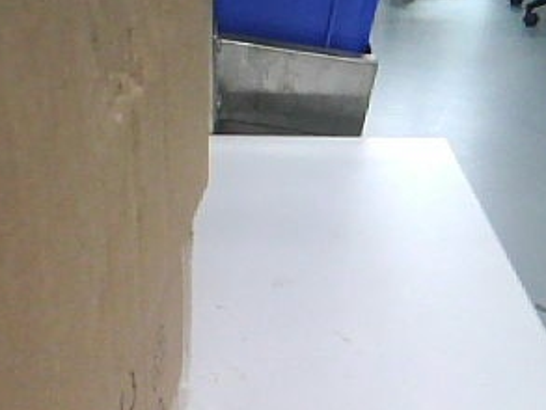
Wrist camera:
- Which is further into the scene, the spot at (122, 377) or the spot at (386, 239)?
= spot at (386, 239)
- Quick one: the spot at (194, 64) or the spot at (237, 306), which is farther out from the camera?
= spot at (237, 306)
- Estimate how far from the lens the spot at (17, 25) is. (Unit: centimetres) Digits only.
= 14.7
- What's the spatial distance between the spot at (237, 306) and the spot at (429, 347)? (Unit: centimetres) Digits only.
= 10.7
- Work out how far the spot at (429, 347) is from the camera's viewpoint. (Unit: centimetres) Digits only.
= 48.7
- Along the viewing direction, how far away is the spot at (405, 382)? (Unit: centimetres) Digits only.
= 45.7
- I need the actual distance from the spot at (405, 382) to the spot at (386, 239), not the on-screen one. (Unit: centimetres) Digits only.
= 15.6
